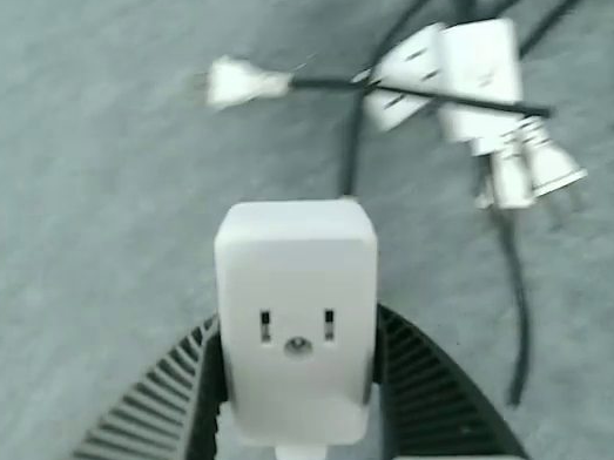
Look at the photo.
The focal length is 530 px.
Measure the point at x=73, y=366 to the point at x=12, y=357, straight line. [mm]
Around 35 mm.

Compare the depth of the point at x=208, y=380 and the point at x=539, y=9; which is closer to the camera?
The point at x=208, y=380.

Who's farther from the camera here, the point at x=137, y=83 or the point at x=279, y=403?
The point at x=137, y=83.

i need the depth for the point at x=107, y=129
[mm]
Around 293 mm.

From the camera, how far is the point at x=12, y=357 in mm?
Around 291 mm.

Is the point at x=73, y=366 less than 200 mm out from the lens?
No.

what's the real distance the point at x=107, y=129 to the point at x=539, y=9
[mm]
Around 238 mm.

